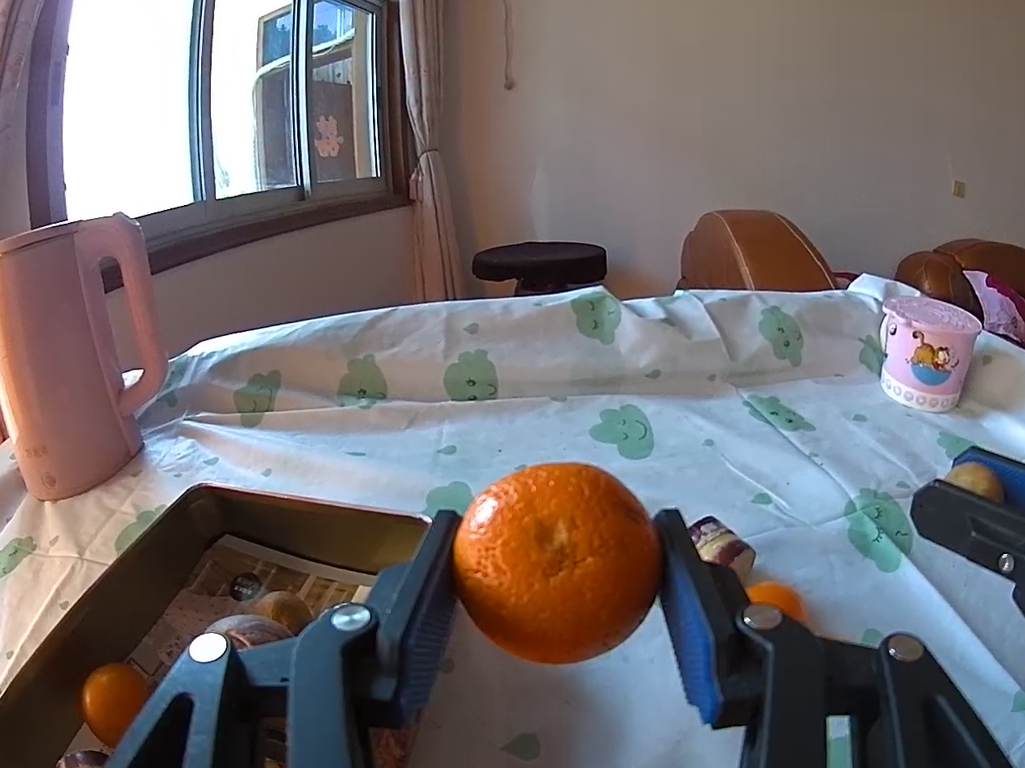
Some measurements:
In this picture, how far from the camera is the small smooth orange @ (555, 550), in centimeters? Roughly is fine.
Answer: 9 centimeters from the camera.
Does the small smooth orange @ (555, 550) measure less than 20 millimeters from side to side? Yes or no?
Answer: no
